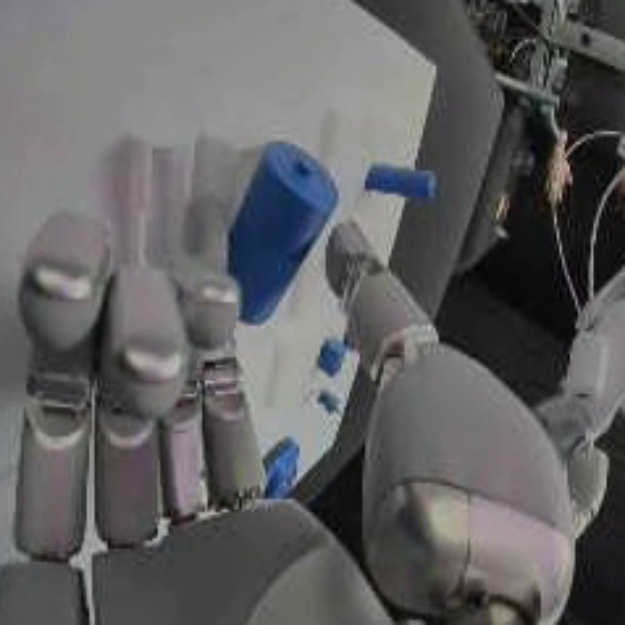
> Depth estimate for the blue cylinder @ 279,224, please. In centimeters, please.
Roughly 13 cm.
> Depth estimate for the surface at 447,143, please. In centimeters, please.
Roughly 38 cm.
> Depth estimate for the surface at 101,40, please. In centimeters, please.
Roughly 8 cm.
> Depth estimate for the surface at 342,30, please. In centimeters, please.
Roughly 17 cm.
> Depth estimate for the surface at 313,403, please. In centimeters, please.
Roughly 34 cm.
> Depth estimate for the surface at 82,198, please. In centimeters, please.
Roughly 10 cm.
